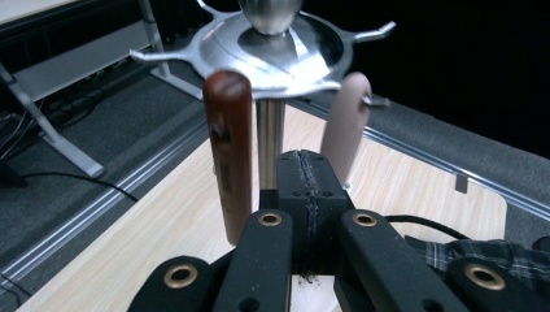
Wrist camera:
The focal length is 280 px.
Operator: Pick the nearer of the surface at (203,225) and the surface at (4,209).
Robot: surface at (203,225)
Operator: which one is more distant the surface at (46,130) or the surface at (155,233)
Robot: surface at (46,130)
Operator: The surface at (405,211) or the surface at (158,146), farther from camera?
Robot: surface at (158,146)
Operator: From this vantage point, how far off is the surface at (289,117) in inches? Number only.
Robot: 27.3
